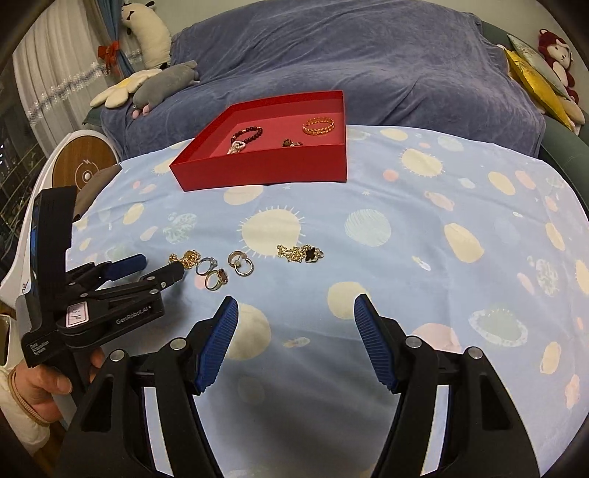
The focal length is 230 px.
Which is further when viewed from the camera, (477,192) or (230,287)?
(477,192)

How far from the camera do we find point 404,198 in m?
0.226

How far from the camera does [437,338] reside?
13.4 centimetres

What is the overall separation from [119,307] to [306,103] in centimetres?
44.2

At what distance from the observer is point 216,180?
0.283m

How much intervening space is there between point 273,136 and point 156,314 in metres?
0.335

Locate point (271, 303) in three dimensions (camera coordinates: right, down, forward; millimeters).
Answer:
(-19, 53, 179)

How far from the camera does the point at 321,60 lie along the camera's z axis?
31.58 inches

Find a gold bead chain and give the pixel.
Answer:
[186, 257]

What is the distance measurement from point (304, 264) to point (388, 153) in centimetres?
21.0

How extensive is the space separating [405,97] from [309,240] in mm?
718

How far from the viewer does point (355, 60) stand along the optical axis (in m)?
0.757

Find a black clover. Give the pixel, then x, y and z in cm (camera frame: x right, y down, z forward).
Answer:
(302,253), at (0.7, 1.3, 20.5)

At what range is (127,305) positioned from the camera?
11.5 cm

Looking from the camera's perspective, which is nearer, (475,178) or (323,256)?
(323,256)

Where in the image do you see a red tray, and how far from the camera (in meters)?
(265, 172), 0.264 meters

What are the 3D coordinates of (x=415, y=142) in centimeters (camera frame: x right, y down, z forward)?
(19.2, -15.4, 30.2)

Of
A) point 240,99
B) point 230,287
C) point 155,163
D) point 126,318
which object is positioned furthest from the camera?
point 240,99

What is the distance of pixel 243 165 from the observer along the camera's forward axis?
258 millimetres

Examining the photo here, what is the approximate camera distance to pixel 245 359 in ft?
0.496
